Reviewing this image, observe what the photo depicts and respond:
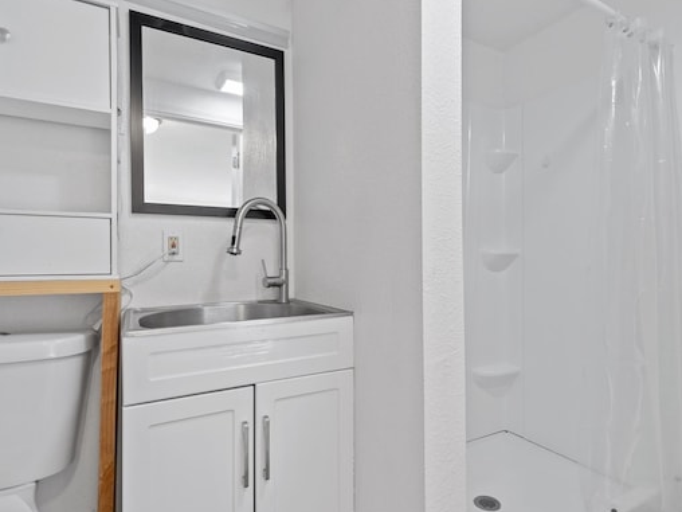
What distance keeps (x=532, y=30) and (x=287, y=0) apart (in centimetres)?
132

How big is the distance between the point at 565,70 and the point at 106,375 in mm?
2355

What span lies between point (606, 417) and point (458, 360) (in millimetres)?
769

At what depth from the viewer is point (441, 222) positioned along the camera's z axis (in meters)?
1.01

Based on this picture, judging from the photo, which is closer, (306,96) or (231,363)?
(231,363)

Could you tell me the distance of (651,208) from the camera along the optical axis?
1.44 m

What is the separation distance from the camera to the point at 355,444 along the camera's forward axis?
1.26m

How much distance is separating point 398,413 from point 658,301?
3.64 feet

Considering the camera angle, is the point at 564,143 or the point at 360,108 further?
the point at 564,143

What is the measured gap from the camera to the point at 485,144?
7.25ft

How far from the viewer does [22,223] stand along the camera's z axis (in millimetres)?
1132

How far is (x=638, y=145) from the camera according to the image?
4.71ft

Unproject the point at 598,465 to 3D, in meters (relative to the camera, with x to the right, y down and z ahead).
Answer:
(0.89, 0.73, 1.36)

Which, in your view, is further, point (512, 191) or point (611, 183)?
point (512, 191)

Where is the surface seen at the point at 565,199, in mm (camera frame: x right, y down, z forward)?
(1139, -285, 1986)

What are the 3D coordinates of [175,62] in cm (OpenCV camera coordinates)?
(-62, -72, 156)

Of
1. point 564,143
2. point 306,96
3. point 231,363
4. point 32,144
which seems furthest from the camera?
point 564,143

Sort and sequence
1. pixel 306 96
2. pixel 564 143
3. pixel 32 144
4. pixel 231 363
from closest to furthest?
pixel 231 363 → pixel 32 144 → pixel 306 96 → pixel 564 143

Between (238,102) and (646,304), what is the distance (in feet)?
5.71

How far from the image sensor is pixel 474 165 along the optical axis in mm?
2165

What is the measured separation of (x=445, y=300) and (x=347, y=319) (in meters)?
0.36

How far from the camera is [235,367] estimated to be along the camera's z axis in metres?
1.11

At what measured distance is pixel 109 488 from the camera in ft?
3.91
